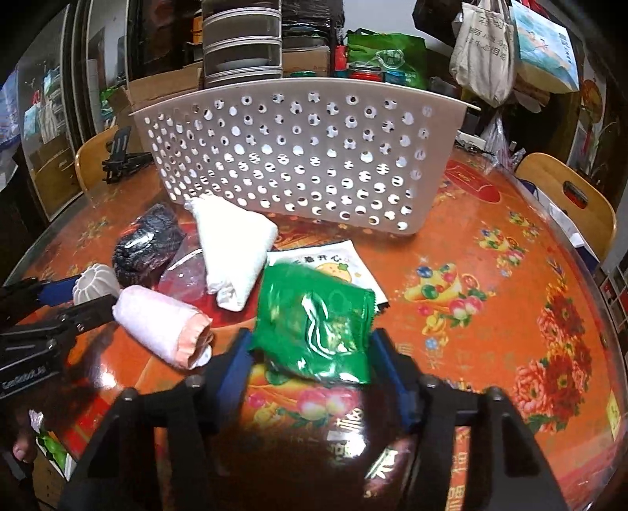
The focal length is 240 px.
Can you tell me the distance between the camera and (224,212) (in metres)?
0.16

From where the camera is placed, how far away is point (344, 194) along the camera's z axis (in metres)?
0.17

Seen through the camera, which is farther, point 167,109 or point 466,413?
point 167,109

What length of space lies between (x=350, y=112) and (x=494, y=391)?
159 mm

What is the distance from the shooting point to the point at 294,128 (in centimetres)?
13.9

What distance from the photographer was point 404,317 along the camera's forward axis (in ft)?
0.48

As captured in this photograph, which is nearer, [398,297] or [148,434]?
[148,434]

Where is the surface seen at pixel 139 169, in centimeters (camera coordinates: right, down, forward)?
(-35.1, -20.7, 37.0)

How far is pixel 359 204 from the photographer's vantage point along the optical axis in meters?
0.18

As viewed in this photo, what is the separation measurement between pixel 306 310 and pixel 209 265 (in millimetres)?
71

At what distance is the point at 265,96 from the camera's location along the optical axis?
0.12 meters

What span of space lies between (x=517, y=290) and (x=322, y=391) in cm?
19.1

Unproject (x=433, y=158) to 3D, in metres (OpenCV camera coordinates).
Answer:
(0.081, -0.074, 0.133)

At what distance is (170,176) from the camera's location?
202mm

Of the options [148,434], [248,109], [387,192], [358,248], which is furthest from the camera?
[358,248]

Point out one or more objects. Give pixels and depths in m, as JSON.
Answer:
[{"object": "white roll", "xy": [232, 251], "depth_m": 0.148}, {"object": "green packet", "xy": [318, 322], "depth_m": 0.114}, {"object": "flat printed sachet", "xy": [334, 263], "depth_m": 0.166}, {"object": "basket", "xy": [306, 157], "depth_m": 0.154}]

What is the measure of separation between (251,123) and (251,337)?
13.8 cm

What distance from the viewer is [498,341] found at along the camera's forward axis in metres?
0.13
